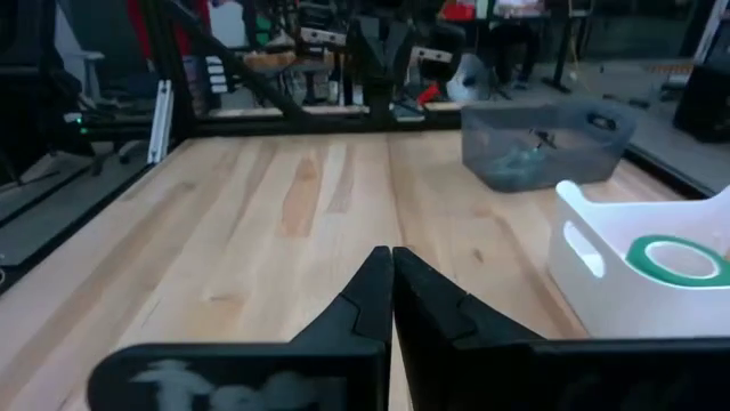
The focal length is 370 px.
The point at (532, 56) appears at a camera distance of 424 centimeters.
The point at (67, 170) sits 306 centimeters from the camera.
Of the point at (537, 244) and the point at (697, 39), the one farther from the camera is the point at (697, 39).
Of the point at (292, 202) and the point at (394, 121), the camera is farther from the point at (394, 121).
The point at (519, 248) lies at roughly 37 centimeters from the camera.
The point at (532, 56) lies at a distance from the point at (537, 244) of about 459 centimeters.
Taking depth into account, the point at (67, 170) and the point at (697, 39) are 649 centimeters apart.
